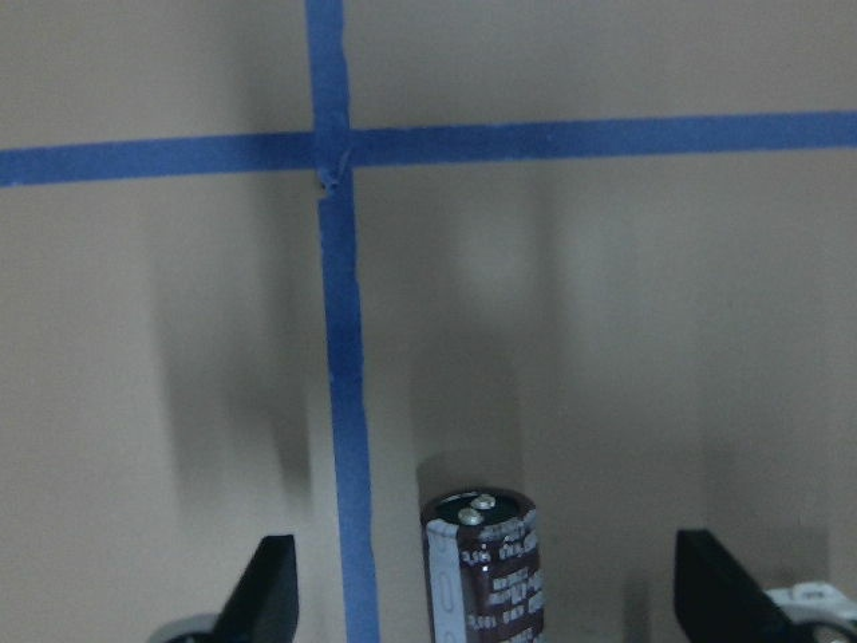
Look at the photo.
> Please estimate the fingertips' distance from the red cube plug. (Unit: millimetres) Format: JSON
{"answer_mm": null}
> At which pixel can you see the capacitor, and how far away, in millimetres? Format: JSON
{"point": [482, 569], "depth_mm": 149}
